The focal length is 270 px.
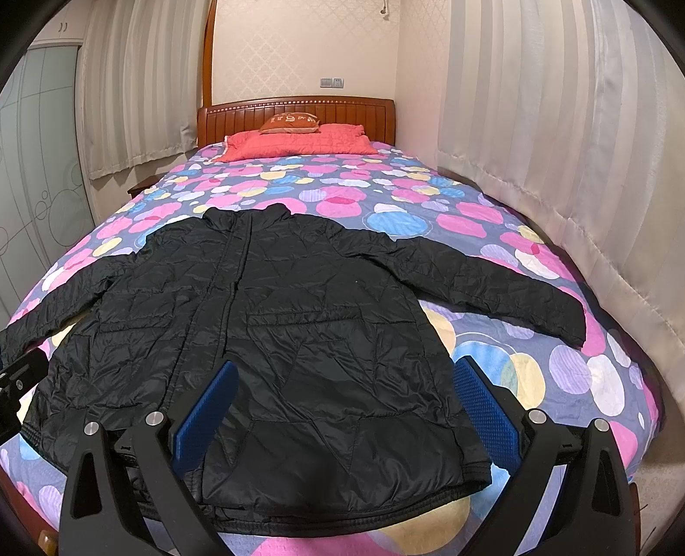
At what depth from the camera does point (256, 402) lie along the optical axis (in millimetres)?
226

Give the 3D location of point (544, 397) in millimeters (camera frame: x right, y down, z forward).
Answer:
(255, 148, 239)

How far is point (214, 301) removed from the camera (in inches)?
13.06

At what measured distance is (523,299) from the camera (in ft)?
1.170

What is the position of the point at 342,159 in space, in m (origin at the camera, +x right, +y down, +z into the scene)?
(0.001, -0.593, 1.244)

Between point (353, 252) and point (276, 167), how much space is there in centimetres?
82.7

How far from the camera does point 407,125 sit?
1535mm

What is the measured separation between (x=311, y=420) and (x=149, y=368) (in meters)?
0.184

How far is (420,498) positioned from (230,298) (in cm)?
32.1

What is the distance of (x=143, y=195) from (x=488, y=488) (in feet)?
4.504

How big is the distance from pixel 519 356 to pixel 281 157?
143.2cm

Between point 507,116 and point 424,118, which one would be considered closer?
point 507,116

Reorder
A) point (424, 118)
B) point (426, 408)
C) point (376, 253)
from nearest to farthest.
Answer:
point (426, 408)
point (376, 253)
point (424, 118)

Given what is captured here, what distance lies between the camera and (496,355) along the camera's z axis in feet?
0.983

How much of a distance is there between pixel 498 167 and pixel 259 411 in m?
0.907

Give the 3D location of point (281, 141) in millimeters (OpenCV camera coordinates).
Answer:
(-351, -791, 1370)

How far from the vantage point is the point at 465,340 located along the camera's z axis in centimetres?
32.4

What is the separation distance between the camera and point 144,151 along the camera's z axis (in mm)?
1482

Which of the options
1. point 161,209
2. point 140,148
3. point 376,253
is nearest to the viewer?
point 376,253

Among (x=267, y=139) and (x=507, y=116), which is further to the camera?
(x=267, y=139)

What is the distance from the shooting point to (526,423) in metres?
0.057

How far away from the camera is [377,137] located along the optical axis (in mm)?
1778

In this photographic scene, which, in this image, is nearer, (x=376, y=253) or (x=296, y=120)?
(x=376, y=253)
